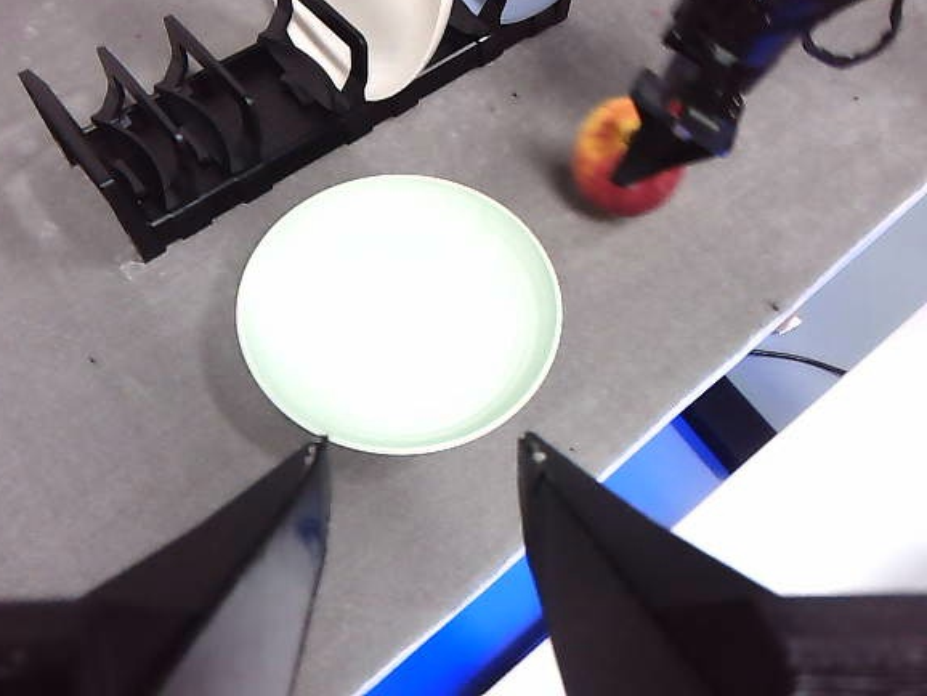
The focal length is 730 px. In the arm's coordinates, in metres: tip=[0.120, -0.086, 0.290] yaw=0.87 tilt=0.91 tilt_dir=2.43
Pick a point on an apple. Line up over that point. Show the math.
Apple: at (600, 159)
Spot straight below the gripper: (425, 675)
Gap right in the picture ≈ 0.118 m
Gap up in the picture ≈ 0.302 m
Picture right, in the arm's axes = (cos(yaw), sin(yaw)) = (cos(0.87), sin(0.87)) = (0.645, 0.764)
Picture up, in the arm's axes = (-sin(yaw), cos(yaw)) = (-0.764, 0.645)
Move = gap right × picture right + gap up × picture up = 0.118 × (0.645, 0.764) + 0.302 × (-0.764, 0.645) = (-0.155, 0.285) m
New position = tip + move = (0.120, -0.086) + (-0.155, 0.285) = (-0.035, 0.199) m
Length of the move = √((-0.155)² + 0.285²) = 0.324 m
Lined up already (within 0.02 m)? 0.324 ≥ 0.02, so no
